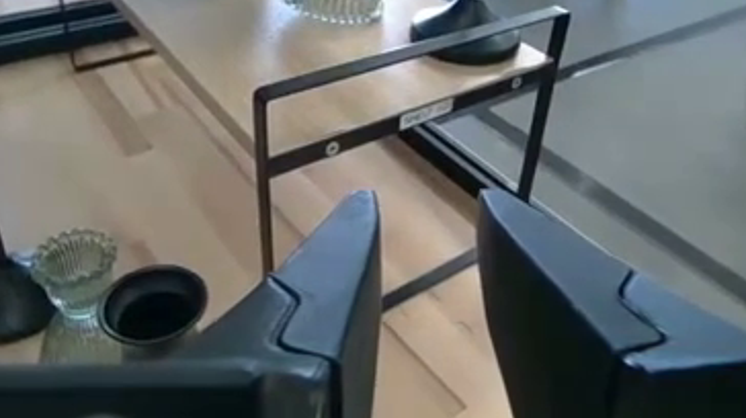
The lateral and vertical move bringing the gripper in line with the short black holder seen at (1, 310) is 23 centimeters left and 19 centimeters down.
Ignoring sideways offset, the cup seen at (156, 300) is ahead of the fingertips along the gripper's pointing direction by 8 centimeters.
In the plane normal to the approach direction, the tool must move to align with the cup seen at (156, 300) by 8 centimeters left and 8 centimeters down.
